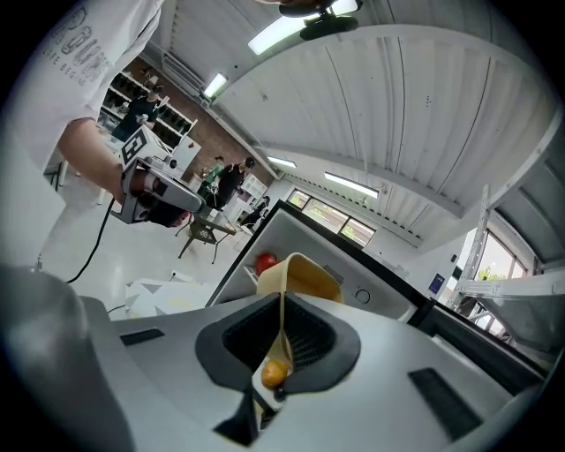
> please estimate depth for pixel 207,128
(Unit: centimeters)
322.6 centimeters.
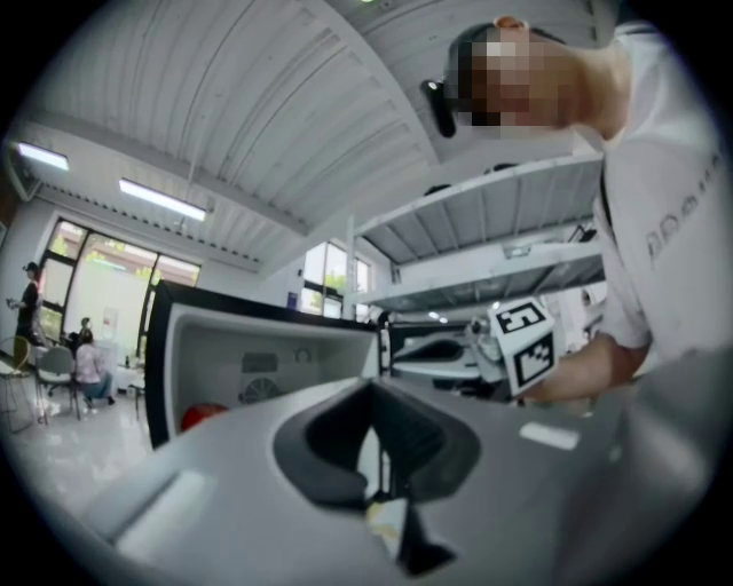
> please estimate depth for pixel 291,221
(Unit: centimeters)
227.2 centimeters.
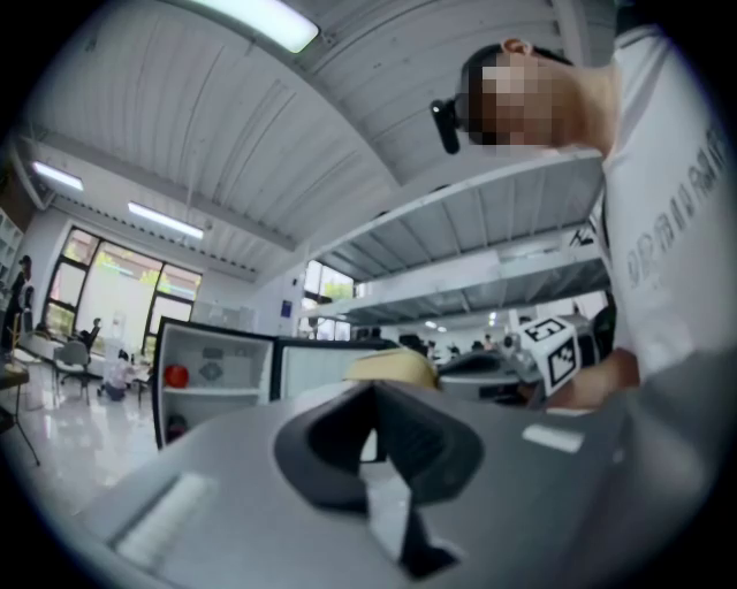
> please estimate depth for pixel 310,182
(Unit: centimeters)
170.2 centimeters.
